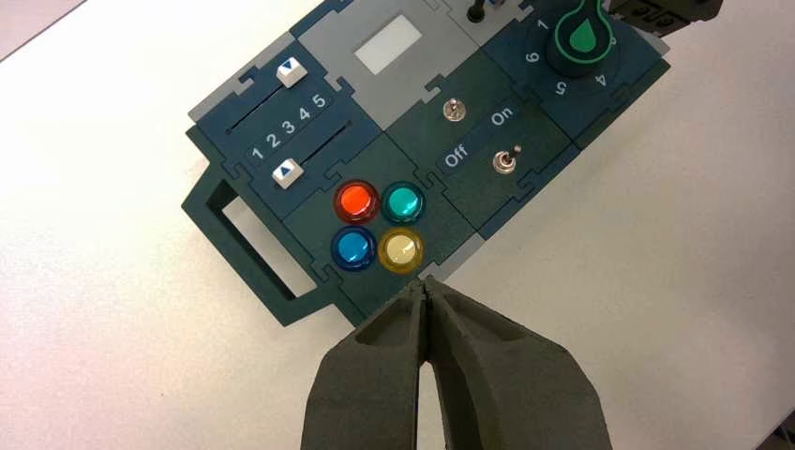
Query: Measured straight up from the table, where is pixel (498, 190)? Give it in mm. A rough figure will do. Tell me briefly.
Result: Pixel (498, 190) is 87 mm above the table.
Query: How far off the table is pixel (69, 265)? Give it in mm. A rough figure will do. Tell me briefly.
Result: Relative to the table, the height of pixel (69, 265) is 0 mm.
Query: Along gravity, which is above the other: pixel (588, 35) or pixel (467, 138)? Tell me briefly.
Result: The one that's higher is pixel (588, 35).
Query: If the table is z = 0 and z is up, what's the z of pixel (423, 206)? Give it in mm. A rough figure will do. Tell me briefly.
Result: Measured up from the table, pixel (423, 206) is at 90 mm.
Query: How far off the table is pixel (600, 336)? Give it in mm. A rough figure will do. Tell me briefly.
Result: Measured up from the table, pixel (600, 336) is at 0 mm.
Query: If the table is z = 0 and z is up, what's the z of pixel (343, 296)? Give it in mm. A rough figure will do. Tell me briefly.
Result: Relative to the table, the height of pixel (343, 296) is 88 mm.
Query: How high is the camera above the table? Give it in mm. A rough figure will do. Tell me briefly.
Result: The lens's height over the table is 377 mm.
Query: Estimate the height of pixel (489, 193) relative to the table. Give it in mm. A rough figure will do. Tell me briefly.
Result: Measured up from the table, pixel (489, 193) is at 88 mm.
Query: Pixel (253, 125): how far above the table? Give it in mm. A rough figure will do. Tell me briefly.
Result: Pixel (253, 125) is 88 mm above the table.
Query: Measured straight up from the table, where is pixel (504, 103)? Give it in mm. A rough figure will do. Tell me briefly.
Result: Relative to the table, the height of pixel (504, 103) is 88 mm.
